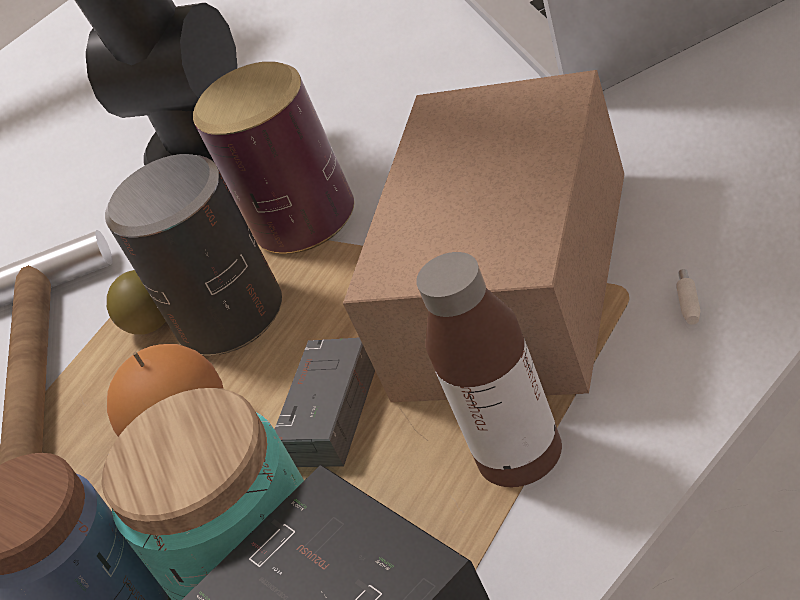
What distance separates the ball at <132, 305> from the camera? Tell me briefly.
Depth: 83.2 cm.

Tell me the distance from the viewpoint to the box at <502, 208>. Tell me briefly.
Somewhere near 70.3 cm.

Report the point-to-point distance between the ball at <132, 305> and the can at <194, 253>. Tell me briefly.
About 8.9 cm.

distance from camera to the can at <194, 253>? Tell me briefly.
The camera is 76.5 cm from the can at <194, 253>.

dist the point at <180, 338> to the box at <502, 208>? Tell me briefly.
About 23.8 cm, straight-line.

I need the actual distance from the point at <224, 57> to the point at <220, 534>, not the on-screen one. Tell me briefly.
Somewhere around 42.3 cm.

